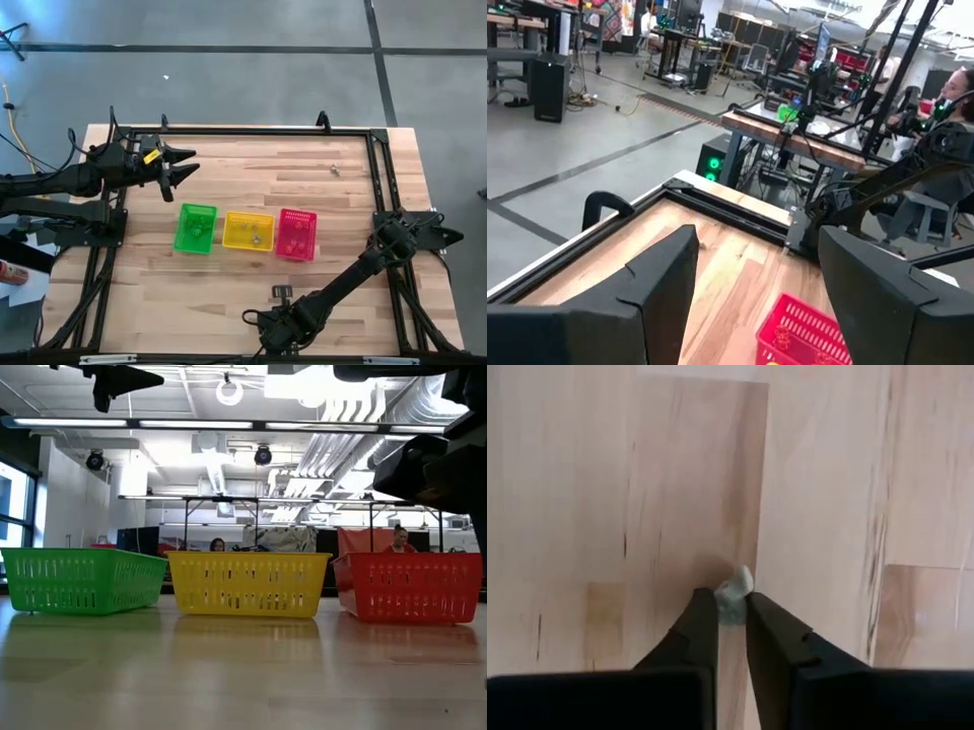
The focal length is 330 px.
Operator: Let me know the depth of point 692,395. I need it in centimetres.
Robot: 10.1 cm.
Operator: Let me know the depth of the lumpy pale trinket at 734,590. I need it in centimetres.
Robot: 10.2 cm.
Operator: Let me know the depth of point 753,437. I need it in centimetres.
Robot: 10.3 cm.
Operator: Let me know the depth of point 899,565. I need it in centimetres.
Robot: 11.1 cm.
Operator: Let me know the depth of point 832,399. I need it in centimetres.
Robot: 10.5 cm.
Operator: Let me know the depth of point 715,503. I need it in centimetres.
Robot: 10.4 cm.
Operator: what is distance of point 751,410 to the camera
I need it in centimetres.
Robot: Roughly 10.3 cm from the viewpoint.
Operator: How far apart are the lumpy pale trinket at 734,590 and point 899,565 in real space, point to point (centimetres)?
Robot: Estimated: 5.5 cm.
